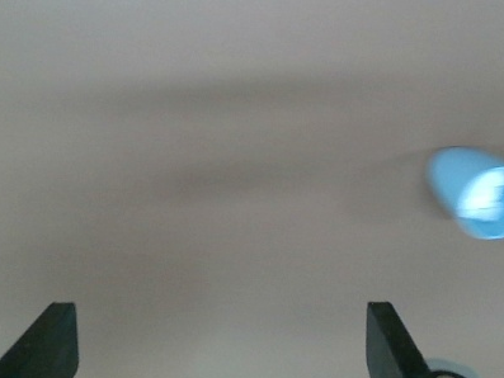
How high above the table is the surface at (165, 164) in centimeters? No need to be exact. It's 0cm up.
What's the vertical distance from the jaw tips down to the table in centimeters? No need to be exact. I'd estimate 38cm.
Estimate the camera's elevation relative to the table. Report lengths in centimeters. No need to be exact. The camera is at 52cm.
